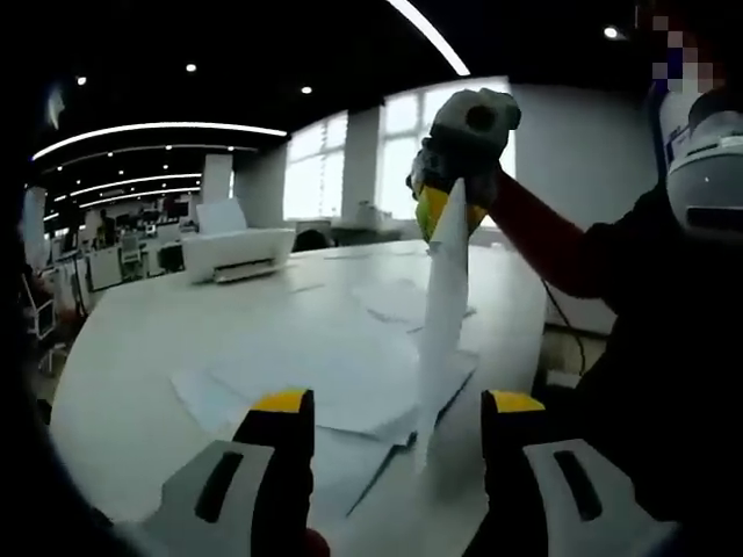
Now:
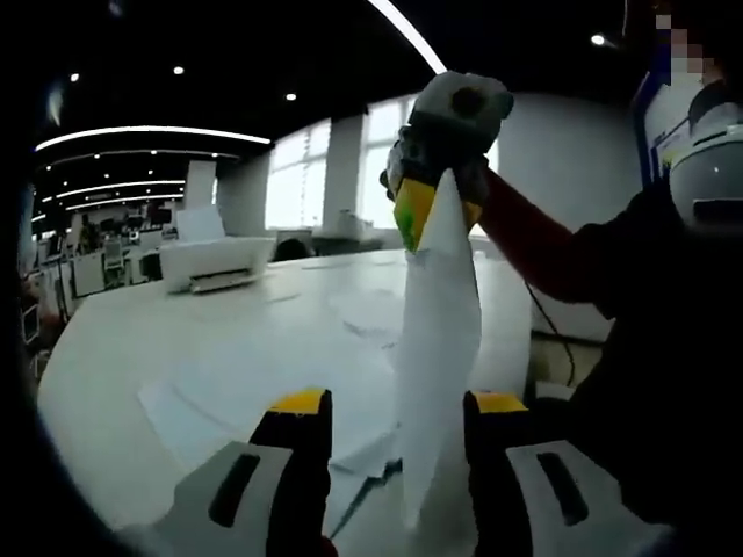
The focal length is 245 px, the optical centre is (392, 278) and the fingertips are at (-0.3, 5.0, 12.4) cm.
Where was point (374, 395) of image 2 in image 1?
[398, 376]
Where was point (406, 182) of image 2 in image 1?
[426, 188]
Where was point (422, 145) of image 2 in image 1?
[441, 157]
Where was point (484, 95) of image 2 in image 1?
[495, 112]
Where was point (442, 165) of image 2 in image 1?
[457, 175]
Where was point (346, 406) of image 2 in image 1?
[370, 386]
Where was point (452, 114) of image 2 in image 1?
[467, 128]
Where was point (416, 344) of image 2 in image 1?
[436, 332]
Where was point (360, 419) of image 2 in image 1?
[385, 396]
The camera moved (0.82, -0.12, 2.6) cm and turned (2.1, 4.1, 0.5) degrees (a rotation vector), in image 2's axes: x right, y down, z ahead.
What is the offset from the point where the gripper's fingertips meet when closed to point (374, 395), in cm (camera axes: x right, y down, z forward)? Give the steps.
Same point in image 1: (398, 376)
Lens distortion: small
Corrected for the turn = (398, 376) rotated by (-2.1, -4.1, -0.5) degrees = (381, 387)
Disparity in y = 387 − 395 = -8 px, too small to triangulate
Estimated depth ≈ 25.5 cm
Right of the camera ≈ -2.1 cm
Down from the camera ≈ 13.2 cm
From the fingertips = (right, down, depth) − fingertips = (-2.1, 13.2, 25.5) − (-0.3, 5.0, 12.4) = (-1.8, 8.2, 13.1) cm
Would the fingertips close on that exact spot? no
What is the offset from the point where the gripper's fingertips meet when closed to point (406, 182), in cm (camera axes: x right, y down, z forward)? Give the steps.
Same point in image 1: (426, 188)
Lens distortion: too large to triangulate
Estimated depth ≈ 17.5 cm
Right of the camera ≈ 1.1 cm
Down from the camera ≈ -7.2 cm
From the fingertips = (right, down, depth) − fingertips = (1.1, -7.2, 17.5) − (-0.3, 5.0, 12.4) = (1.4, -12.2, 5.1) cm
Would the fingertips close on that exact spot? no
